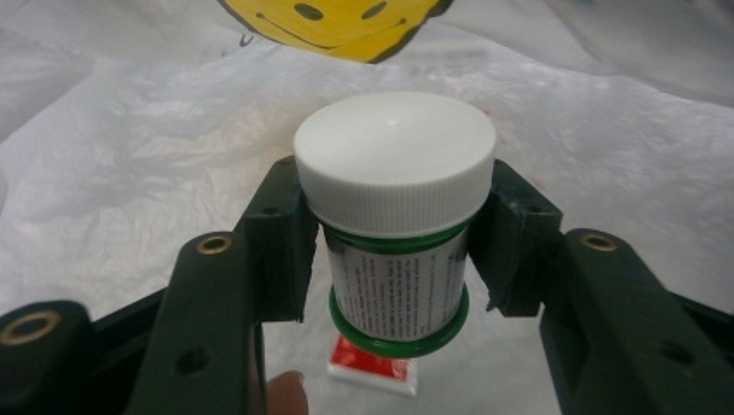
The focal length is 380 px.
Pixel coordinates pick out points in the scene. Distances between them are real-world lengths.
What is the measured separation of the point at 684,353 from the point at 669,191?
19.1 cm

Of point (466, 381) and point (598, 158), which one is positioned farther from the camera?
point (598, 158)

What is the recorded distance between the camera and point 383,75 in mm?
251

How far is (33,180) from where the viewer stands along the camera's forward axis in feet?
0.637

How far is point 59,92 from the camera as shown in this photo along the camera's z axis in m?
0.236

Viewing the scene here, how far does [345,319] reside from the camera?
10.4cm

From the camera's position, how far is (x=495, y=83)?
9.68 inches

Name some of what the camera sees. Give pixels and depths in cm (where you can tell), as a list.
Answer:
- red-and-white tube (373, 367): 14.2 cm
- small jar (393, 229)

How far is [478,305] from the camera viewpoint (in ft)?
0.522

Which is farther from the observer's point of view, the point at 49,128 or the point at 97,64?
the point at 97,64

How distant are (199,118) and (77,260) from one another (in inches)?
3.84

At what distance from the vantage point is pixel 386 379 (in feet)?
0.461

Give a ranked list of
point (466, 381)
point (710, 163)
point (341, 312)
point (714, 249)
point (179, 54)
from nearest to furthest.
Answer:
point (341, 312)
point (466, 381)
point (714, 249)
point (710, 163)
point (179, 54)

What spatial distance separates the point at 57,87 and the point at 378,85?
205 mm

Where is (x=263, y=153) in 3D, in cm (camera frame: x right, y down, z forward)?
(-5.7, -3.0, 20.6)

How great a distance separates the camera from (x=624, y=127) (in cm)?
22.3

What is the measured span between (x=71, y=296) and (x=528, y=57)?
0.296 m

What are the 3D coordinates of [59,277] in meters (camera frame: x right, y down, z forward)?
(-0.133, 0.030, 0.161)
